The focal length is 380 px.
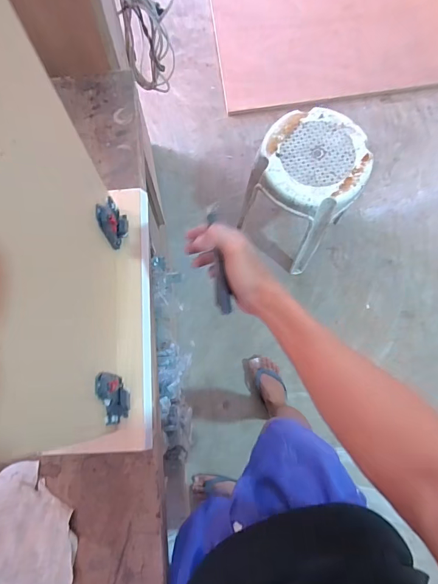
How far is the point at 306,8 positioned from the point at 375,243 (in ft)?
4.289

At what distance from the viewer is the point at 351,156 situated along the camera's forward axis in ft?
3.825

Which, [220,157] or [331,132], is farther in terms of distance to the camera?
[220,157]

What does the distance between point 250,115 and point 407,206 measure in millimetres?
784

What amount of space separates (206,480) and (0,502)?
0.861 metres

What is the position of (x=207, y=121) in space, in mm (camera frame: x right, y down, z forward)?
(-54, -707, 1662)

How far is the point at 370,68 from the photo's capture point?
6.302 ft

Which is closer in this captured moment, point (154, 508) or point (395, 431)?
point (395, 431)

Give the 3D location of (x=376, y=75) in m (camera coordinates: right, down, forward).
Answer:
(0.721, -0.991, 1.906)

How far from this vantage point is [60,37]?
0.761m

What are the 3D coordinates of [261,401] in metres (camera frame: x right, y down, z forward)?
(0.150, 0.403, 1.346)

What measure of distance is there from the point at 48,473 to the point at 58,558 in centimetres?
11.5

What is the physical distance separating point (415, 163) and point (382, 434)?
1682 millimetres

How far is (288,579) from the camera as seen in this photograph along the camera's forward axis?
326 millimetres

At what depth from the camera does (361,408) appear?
0.359 meters

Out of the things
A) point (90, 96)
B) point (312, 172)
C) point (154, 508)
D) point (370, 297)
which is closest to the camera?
point (154, 508)

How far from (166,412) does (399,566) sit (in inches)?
24.02

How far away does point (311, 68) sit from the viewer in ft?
6.314

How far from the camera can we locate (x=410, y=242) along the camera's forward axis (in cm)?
158.6

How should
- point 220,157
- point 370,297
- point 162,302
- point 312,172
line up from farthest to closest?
1. point 220,157
2. point 370,297
3. point 312,172
4. point 162,302

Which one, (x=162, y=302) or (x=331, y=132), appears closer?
(x=162, y=302)

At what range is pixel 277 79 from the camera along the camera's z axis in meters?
1.895

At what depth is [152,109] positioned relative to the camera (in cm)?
174.1
